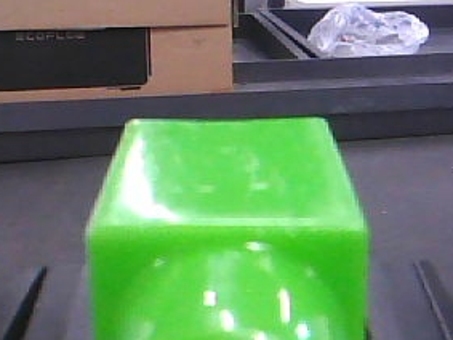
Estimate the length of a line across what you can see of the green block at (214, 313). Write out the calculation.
Real span ≈ 3.0 cm
Endpoints: (92, 313), (367, 313)
Span in the image = 367 - 92 = 275 px
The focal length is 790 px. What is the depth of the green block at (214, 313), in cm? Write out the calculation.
Depth = focal length * real span / span in the image = 790 * 3.0 / 275 = 8.6 cm
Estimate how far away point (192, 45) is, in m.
0.99
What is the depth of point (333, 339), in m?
0.08
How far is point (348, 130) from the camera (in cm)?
103.2
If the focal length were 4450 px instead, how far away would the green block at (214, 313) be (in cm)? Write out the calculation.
Depth = focal length * real span / span in the image = 4450 * 3.0 / 275 = 48.5 cm
